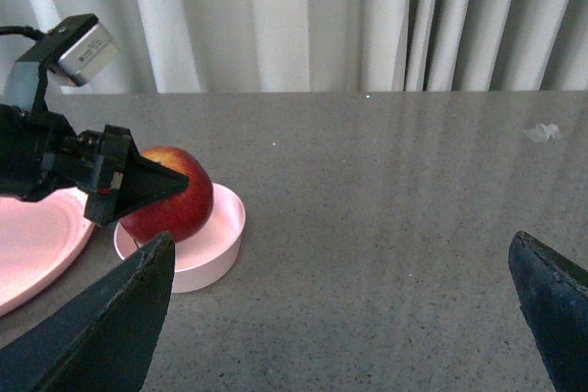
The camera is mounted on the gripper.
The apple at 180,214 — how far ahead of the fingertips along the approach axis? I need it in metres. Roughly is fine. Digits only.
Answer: 0.19
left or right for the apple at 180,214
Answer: left
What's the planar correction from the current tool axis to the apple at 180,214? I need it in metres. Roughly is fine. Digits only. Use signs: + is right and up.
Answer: [-0.12, -0.14]
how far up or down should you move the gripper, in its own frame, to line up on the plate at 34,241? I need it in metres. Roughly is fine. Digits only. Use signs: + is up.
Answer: -0.22
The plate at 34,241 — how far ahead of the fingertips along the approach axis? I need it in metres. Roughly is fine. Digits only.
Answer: 0.23
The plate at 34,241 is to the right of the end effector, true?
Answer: Nope.
